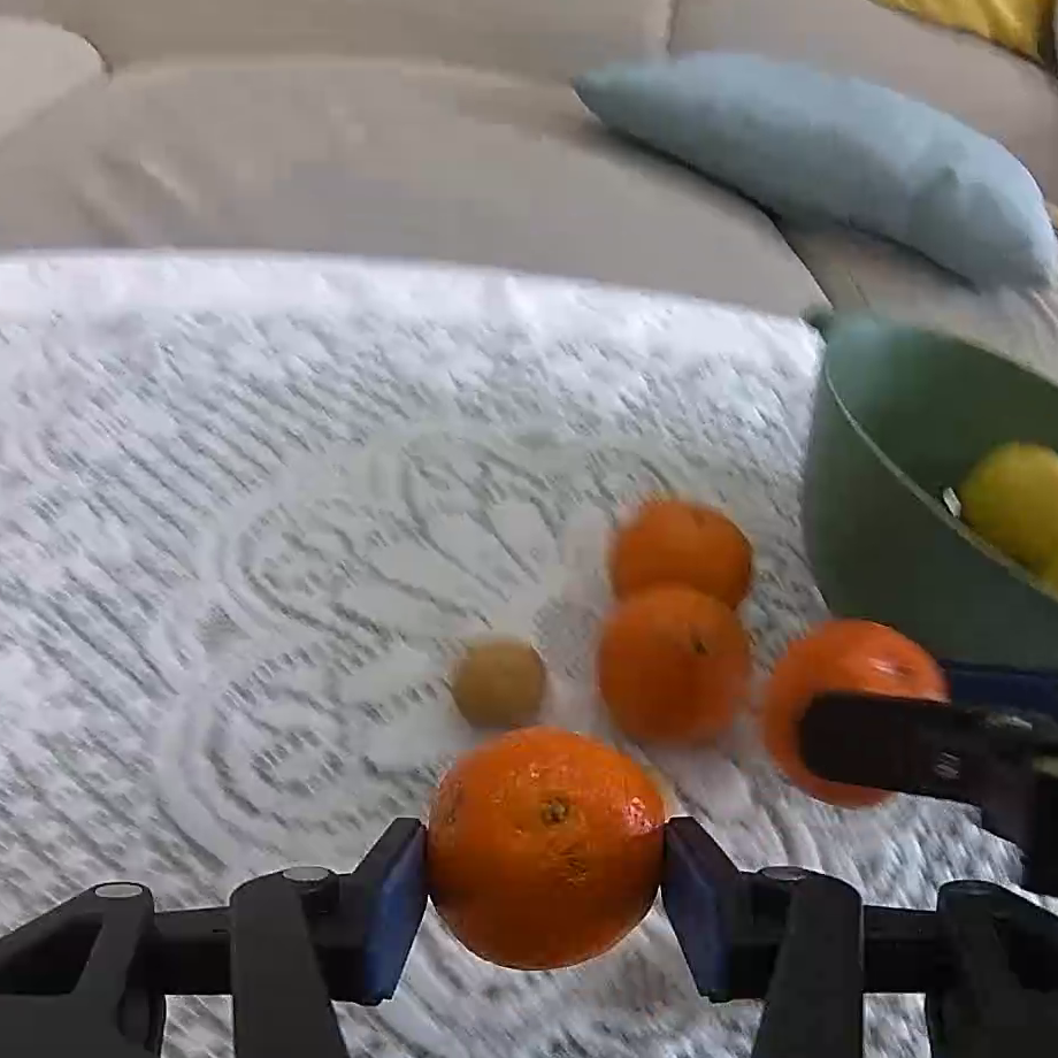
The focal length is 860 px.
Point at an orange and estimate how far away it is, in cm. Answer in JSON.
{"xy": [545, 829], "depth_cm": 13.5}
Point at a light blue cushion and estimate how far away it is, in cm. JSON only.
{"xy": [820, 150], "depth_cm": 62.0}
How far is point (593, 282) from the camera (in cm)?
49.2
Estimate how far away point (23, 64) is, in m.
0.654
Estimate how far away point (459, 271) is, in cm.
45.6
